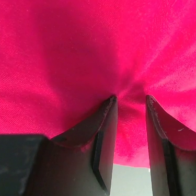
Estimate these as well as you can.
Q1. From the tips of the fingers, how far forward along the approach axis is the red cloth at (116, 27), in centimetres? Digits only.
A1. 1.2

